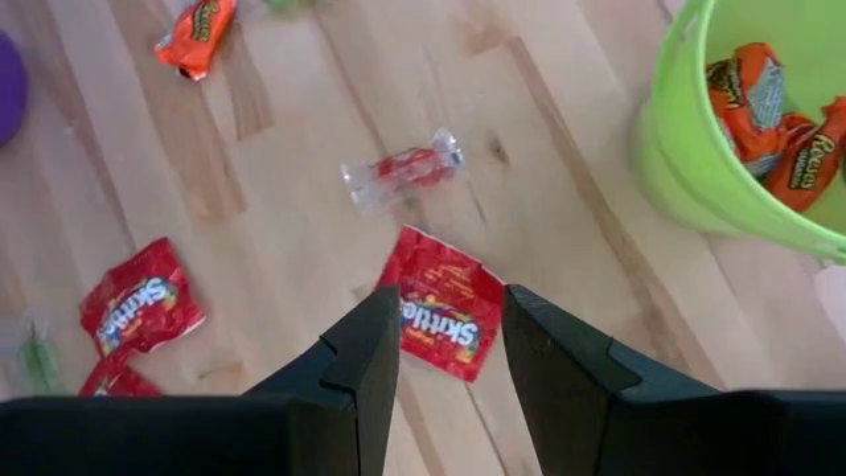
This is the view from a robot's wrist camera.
How much further along its pointing direction must the tool tip go to reach the level of the orange packet at pixel (x=187, y=48)?
[a] 11.2 cm [b] 2.7 cm [c] 22.9 cm [d] 5.5 cm

c

How much further along its pointing direction must the tool tip go to reach the level of the red candy packet at pixel (x=451, y=290)?
[a] 6.8 cm [b] 14.8 cm [c] 32.2 cm

b

Hey, is the hand aimed at the red candy packet at pixel (x=451, y=290) to within about 5 cm?
[a] No [b] Yes

a

lateral/vertical alignment correction for the orange packet at pixel (x=187, y=48)
[a] left by 17.5 cm, up by 7.4 cm [b] right by 17.5 cm, down by 7.4 cm [c] left by 17.5 cm, down by 7.4 cm [d] right by 17.5 cm, up by 7.4 cm

a

